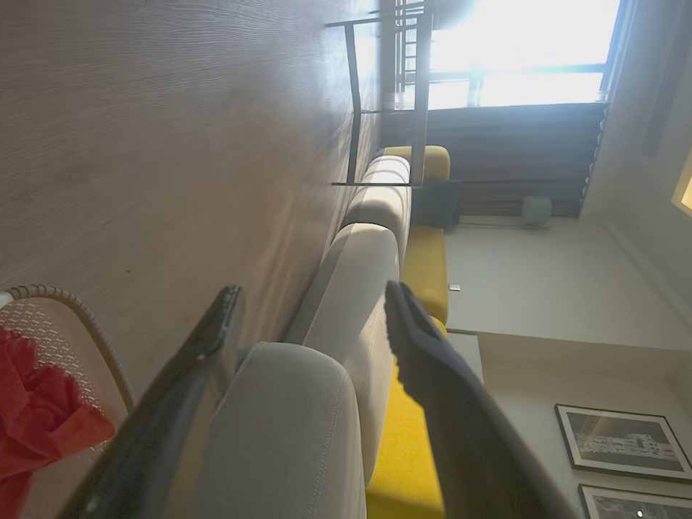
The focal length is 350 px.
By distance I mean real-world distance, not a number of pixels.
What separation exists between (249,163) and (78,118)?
0.51 meters

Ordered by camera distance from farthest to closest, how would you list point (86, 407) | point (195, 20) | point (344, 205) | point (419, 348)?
point (344, 205), point (195, 20), point (86, 407), point (419, 348)

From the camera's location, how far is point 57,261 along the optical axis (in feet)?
1.47

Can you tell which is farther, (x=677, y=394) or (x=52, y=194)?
(x=677, y=394)

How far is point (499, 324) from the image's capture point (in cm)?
253.3

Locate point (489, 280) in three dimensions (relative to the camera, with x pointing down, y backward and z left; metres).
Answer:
(0.163, -2.960, -1.164)

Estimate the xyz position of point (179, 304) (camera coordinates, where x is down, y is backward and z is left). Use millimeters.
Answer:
(92, -706, 344)

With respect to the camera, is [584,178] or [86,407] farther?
[584,178]

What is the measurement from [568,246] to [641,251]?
2.090 feet

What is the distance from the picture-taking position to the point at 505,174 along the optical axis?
140.62 inches

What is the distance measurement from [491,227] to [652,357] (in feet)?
5.59

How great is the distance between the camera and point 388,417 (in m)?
1.58

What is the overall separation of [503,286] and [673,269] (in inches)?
56.13

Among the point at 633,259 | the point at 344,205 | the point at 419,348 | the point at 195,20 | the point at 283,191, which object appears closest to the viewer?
the point at 419,348

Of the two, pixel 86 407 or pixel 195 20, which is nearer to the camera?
pixel 86 407

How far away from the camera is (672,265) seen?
2.97 m

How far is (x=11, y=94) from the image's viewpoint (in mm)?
375

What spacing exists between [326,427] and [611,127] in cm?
383.0

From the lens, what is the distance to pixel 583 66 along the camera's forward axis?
3.08m

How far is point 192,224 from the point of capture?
28.84 inches

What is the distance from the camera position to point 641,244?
10.934 ft

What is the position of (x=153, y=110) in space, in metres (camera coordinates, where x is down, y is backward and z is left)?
(-0.270, -0.602, 0.349)

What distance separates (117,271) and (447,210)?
275.8 centimetres
